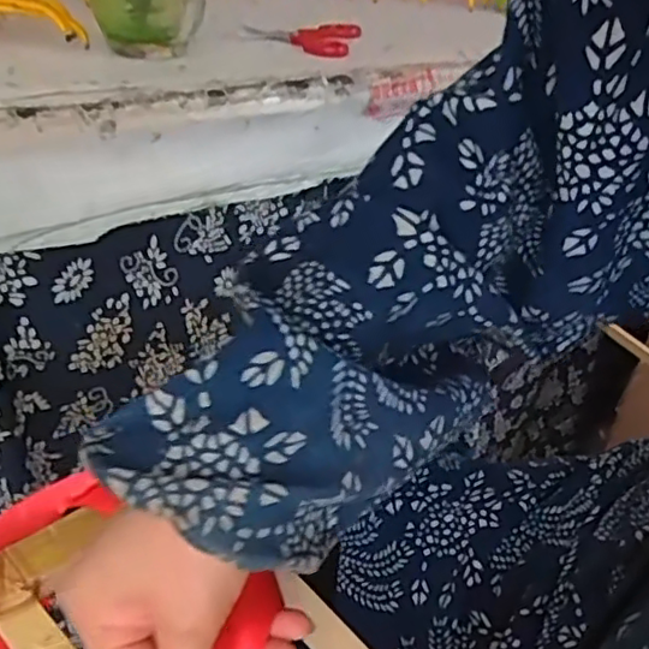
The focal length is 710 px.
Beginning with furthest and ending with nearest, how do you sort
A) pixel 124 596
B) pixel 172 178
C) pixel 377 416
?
pixel 172 178 > pixel 377 416 > pixel 124 596

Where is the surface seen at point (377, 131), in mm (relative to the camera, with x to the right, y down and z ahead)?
(49, -166, 632)

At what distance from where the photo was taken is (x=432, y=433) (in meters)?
0.306

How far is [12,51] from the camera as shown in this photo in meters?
0.574

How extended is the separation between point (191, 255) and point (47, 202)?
0.123m

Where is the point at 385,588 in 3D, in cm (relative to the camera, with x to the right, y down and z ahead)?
(4.2, 18.3, 47.5)

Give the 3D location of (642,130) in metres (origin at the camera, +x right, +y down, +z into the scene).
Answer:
(0.120, -0.073, 0.262)

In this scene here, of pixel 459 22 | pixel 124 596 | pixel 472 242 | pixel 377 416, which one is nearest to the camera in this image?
pixel 124 596

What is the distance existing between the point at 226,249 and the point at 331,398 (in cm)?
36.1

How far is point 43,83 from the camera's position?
0.508m

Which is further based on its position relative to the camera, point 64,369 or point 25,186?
point 64,369

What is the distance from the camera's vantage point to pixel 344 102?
1.964ft

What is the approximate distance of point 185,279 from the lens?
23.37 inches

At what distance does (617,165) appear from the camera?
27.4cm

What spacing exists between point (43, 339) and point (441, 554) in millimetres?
328

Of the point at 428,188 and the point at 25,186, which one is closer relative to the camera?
the point at 428,188

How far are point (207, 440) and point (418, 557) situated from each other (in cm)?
26.8

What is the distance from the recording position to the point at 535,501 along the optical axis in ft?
1.526

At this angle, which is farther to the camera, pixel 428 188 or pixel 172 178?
pixel 172 178

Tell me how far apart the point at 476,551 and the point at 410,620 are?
0.217 ft

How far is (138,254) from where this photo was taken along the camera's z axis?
556mm

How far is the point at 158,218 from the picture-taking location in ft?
1.799

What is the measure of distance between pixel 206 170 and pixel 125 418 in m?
0.318
